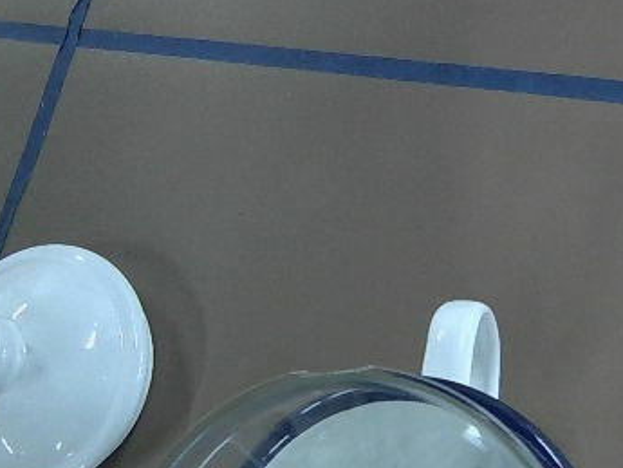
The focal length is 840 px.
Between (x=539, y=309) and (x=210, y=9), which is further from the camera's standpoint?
(x=210, y=9)

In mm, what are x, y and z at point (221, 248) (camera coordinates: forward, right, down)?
(370, -38, 6)

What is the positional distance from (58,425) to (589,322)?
0.700 feet

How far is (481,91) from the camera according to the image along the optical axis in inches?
13.52

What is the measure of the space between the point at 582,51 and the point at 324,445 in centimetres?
20.2

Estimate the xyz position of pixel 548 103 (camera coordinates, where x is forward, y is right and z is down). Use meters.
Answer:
(0.331, 0.095, -0.052)

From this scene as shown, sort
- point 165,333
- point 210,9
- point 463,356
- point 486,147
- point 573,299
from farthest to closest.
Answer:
point 210,9
point 165,333
point 486,147
point 573,299
point 463,356

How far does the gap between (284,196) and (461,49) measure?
0.320 feet

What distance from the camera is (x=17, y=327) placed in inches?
13.87

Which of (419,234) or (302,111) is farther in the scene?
(302,111)

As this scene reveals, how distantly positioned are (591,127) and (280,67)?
14.2 cm

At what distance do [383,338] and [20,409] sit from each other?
5.89 inches

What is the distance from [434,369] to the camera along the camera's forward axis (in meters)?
0.246

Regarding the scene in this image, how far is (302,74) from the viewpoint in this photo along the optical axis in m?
0.379

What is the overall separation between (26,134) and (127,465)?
0.171m

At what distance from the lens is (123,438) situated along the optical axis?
35.3cm

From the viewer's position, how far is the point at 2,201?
423 millimetres

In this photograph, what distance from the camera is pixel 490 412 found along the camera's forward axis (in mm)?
205

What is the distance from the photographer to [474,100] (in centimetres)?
34.4

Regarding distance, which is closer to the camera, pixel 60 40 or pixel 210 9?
pixel 210 9

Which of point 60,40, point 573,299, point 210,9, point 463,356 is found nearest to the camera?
point 463,356

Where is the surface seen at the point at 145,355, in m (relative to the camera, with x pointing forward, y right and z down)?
(0.357, -0.068, 0.050)

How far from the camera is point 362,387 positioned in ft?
0.716
